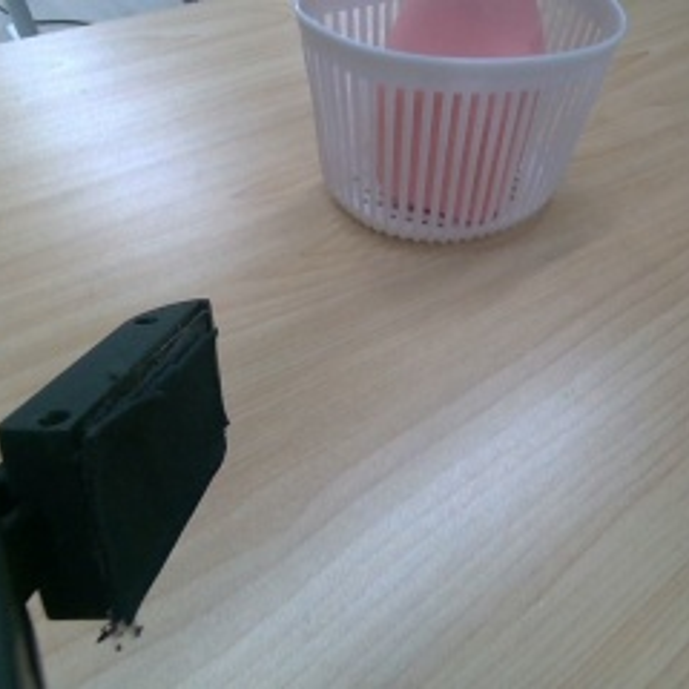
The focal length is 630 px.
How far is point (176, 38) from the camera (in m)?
0.411
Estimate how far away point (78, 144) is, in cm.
33.2
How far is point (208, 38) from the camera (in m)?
0.415
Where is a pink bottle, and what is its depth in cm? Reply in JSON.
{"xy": [483, 30], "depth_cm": 24.1}
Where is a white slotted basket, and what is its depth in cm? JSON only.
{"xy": [449, 133], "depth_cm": 25.2}
